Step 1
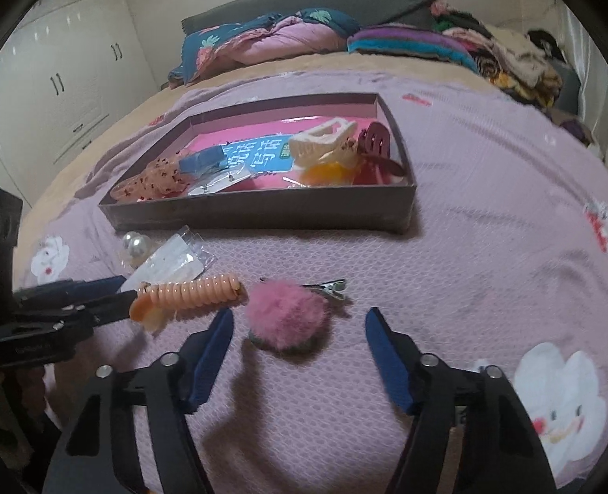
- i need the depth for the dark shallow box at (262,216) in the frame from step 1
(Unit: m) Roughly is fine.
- 0.17 metres, roughly.
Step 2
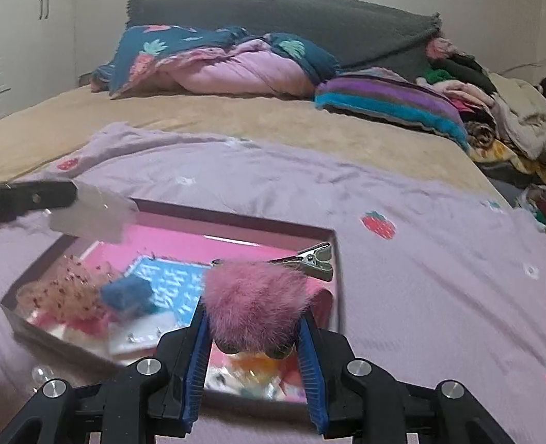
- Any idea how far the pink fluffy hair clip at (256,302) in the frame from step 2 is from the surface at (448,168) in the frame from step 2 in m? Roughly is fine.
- Looks like 0.84 metres.
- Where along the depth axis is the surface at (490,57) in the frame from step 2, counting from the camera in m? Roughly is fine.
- The depth is 1.59 metres.
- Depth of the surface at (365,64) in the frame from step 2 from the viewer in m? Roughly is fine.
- It's roughly 1.74 metres from the lens.
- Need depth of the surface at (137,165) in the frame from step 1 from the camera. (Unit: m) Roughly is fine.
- It's roughly 0.25 metres from the lens.
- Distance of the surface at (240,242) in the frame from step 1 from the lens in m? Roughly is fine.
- It's about 0.17 metres away.
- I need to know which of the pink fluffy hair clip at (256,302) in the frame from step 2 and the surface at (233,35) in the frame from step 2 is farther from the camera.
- The more distant is the surface at (233,35) in the frame from step 2.
